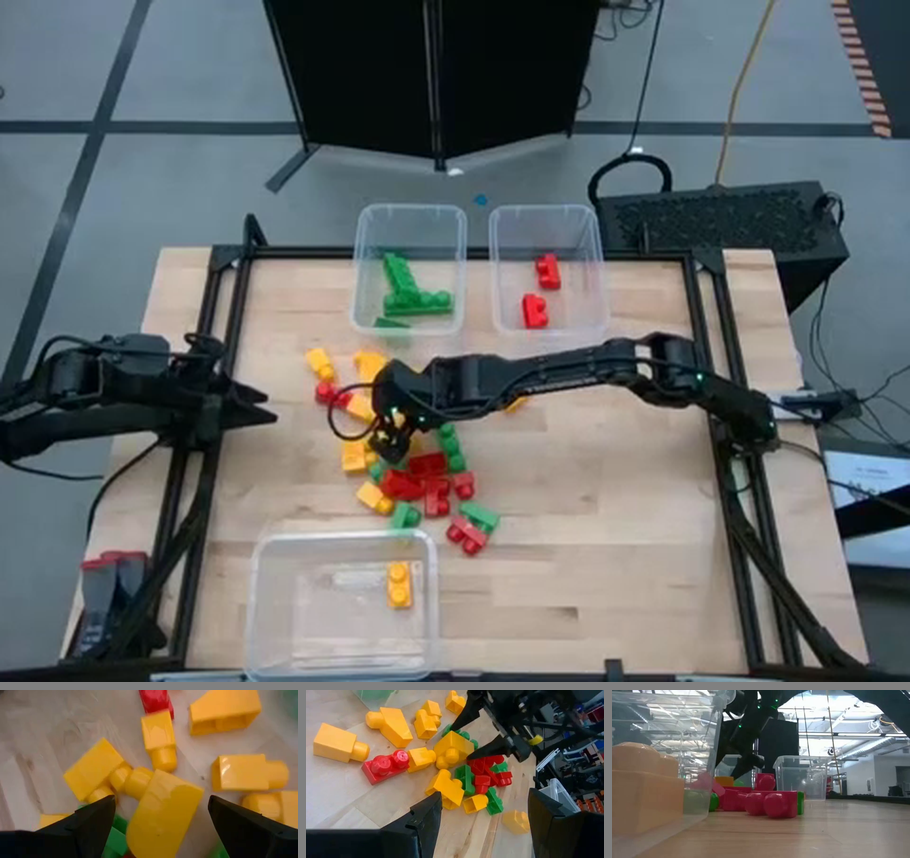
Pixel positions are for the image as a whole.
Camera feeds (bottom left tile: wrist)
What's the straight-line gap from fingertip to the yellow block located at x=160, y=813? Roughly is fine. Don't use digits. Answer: one centimetre
